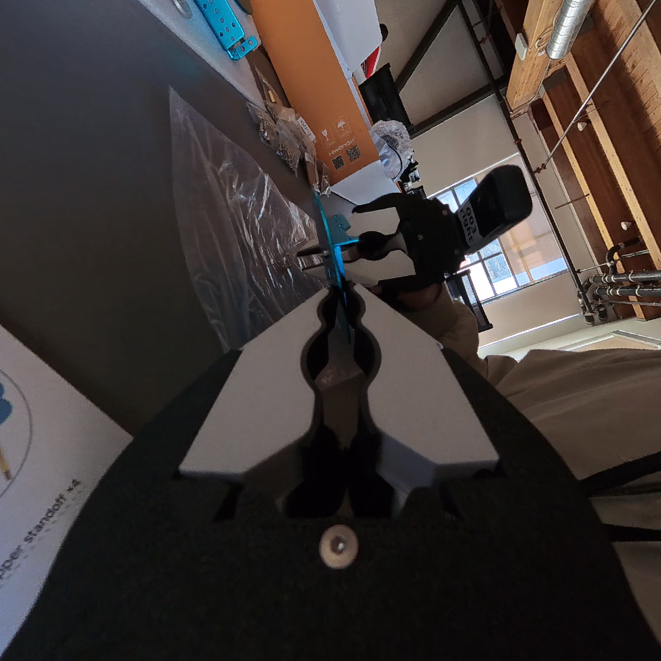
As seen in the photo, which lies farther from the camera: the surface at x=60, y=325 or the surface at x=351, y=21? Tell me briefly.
The surface at x=351, y=21, I'd say.

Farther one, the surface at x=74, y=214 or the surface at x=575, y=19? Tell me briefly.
That's the surface at x=575, y=19.

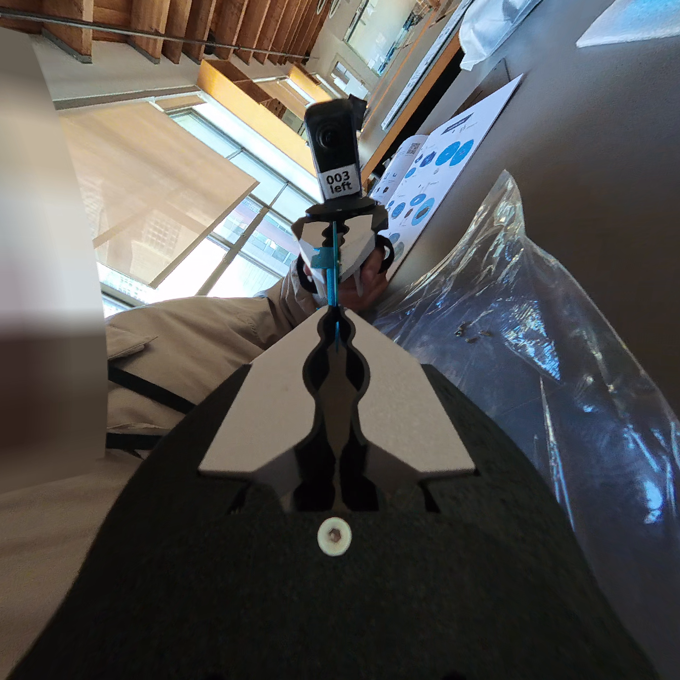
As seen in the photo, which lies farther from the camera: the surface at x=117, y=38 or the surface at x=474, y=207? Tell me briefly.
The surface at x=117, y=38, I'd say.

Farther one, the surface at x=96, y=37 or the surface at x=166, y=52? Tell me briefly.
That's the surface at x=166, y=52.

